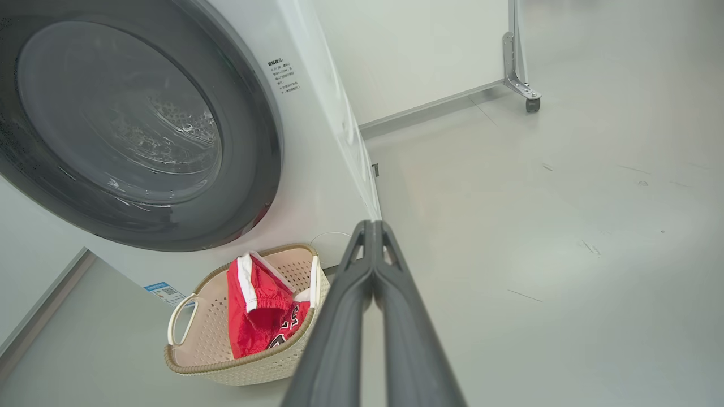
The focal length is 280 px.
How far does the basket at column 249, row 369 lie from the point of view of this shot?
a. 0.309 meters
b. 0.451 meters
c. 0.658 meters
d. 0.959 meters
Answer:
b
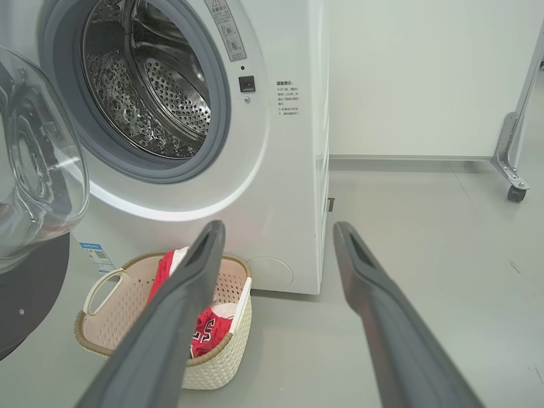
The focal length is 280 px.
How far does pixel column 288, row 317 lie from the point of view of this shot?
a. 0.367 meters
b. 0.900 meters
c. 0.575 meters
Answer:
c
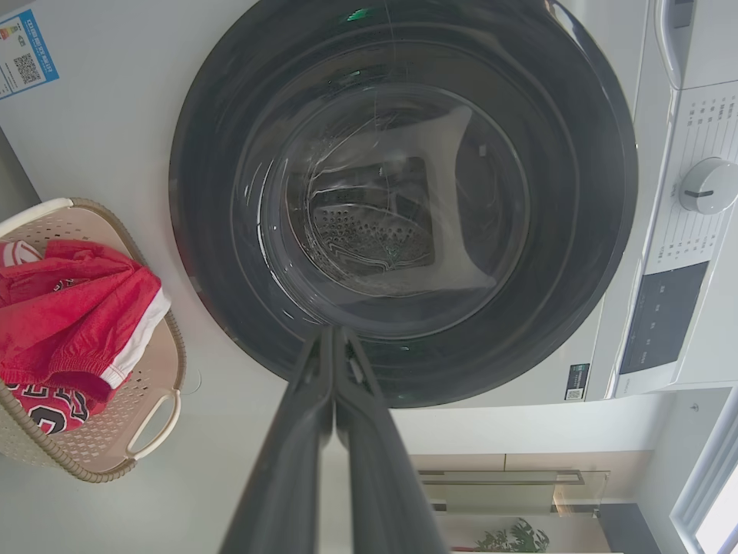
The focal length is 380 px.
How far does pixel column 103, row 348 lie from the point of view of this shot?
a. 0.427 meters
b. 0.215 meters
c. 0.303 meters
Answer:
c
